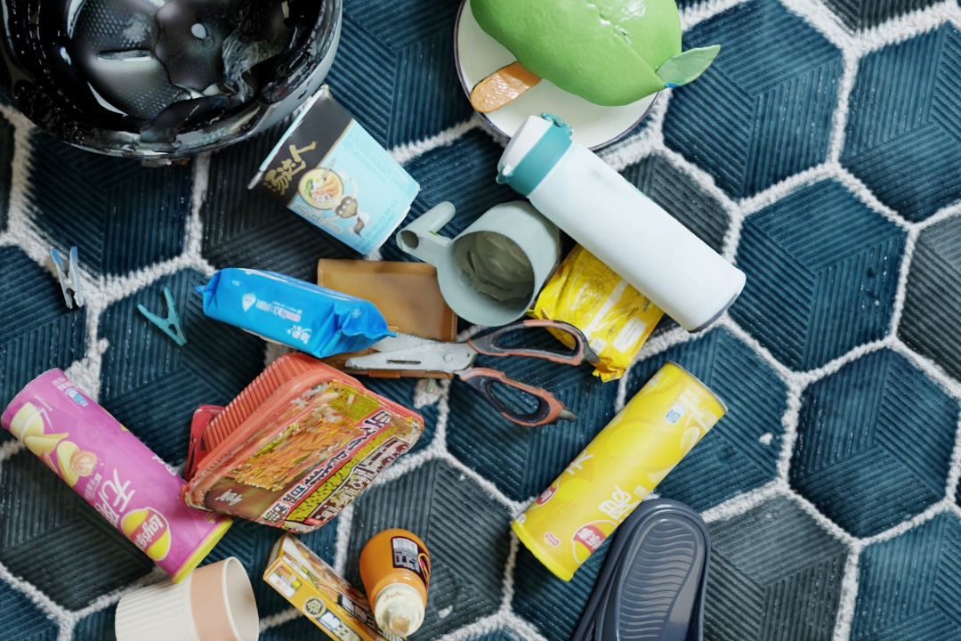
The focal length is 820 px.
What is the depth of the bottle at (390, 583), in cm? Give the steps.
Edge pixels: (394, 528), (394, 637)
Actual size across the view ≈ 9.4 cm
Size in pixels = 637 − 528 = 109 px
Distance = focal length × actual size / size in pixels = 820 × 9.4 / 109 = 70.7 cm
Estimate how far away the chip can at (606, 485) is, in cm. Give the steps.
Edge pixels: (699, 381), (535, 557)
Actual size across the view ≈ 22.0 cm
Size in pixels = √((699 − 535)² + (557 − 381)²) = 241 px
Distance = focal length × actual size / size in pixels = 820 × 22.0 / 241 = 74.9 cm
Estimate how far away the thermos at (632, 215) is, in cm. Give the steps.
Edge pixels: (511, 137), (727, 308)
Actual size across the view ≈ 23.3 cm
Size in pixels = √((727 − 511)² + (308 − 137)²) = 275 px
Distance = focal length × actual size / size in pixels = 820 × 23.3 / 275 = 69.5 cm
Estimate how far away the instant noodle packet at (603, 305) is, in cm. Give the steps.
Edge pixels: (549, 279), (639, 351)
Actual size across the view ≈ 10.5 cm
Size in pixels = √((639 − 549)² + (351 − 279)²) = 115 px
Distance = focal length × actual size / size in pixels = 820 × 10.5 / 115 = 74.9 cm
